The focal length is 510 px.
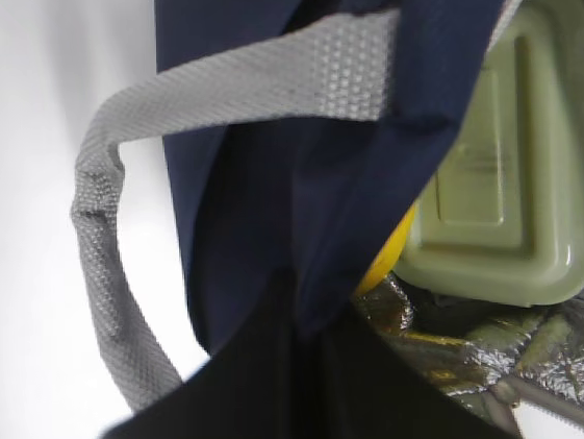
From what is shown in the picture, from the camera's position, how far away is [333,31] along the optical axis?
86mm

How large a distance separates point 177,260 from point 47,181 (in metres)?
0.076

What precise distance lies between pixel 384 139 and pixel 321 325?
35 millimetres

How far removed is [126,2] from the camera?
0.256 meters

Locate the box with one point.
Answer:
(506, 156)

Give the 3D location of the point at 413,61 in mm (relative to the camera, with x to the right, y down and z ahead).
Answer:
(20, -26, 84)

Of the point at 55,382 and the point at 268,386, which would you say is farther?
the point at 55,382

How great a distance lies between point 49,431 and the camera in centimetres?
28.2

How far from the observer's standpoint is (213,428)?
2.32 inches

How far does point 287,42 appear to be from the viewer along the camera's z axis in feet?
0.295

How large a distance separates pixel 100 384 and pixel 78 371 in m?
0.014

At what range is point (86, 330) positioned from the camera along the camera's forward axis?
0.278 m

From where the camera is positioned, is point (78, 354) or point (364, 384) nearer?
point (364, 384)

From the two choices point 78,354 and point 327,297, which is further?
point 78,354

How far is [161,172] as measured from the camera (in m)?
0.270

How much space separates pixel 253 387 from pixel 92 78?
0.230 meters

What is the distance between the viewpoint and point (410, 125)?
0.089 m

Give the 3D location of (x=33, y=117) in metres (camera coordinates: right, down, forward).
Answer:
(-0.128, -0.051, 0.255)
